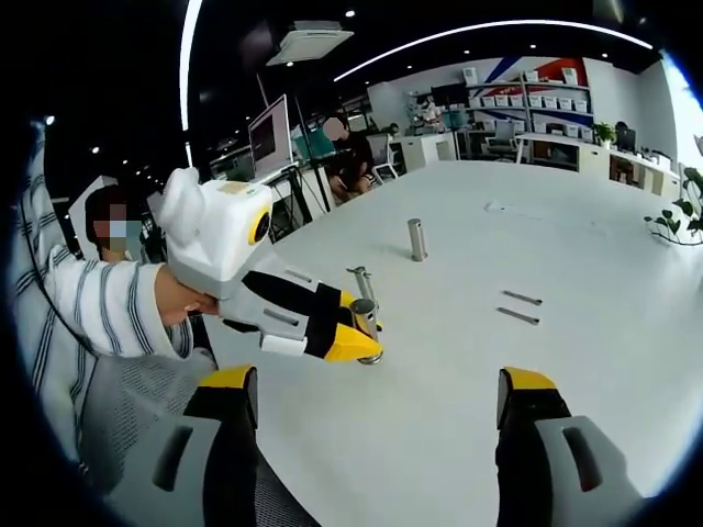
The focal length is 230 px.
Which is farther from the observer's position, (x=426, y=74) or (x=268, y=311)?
(x=426, y=74)

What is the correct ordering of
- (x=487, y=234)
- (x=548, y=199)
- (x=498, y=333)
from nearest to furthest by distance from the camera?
(x=498, y=333), (x=487, y=234), (x=548, y=199)

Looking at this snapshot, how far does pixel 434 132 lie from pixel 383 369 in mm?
4626

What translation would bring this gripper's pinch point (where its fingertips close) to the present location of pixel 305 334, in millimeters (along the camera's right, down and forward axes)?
(-47, -15, 30)

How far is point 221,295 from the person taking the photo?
4.99 inches

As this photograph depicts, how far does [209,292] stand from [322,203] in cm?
218.2

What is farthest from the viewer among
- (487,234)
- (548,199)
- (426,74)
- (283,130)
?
(426,74)

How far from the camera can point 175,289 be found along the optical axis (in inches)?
5.10

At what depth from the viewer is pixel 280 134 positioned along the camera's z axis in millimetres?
640

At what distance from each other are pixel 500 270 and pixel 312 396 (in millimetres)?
287

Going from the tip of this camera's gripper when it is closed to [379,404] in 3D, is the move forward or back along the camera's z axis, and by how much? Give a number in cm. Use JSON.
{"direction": "forward", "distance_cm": 5.9}

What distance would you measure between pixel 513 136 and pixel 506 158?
63.4cm

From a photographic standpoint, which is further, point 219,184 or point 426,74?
point 426,74

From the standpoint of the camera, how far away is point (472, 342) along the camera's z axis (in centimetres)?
21.3

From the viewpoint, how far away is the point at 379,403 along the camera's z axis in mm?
186

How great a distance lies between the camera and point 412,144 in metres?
3.257

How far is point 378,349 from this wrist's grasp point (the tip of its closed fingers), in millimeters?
59

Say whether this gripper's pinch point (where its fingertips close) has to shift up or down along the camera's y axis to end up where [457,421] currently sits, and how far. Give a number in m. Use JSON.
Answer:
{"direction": "down", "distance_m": 0.064}

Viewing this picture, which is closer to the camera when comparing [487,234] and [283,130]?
[487,234]

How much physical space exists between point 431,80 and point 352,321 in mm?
6263

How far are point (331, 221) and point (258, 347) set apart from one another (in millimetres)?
425

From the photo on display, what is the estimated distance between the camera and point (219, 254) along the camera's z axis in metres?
0.115

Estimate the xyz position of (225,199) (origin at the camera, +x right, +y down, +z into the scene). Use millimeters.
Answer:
(-83, -41, 115)

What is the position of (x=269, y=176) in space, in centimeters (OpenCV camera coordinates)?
(-28.7, -27.3, 60.9)

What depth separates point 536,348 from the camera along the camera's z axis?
0.177m

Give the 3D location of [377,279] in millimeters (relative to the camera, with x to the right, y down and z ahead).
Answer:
(16, 17, 349)

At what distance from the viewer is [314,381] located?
222 millimetres
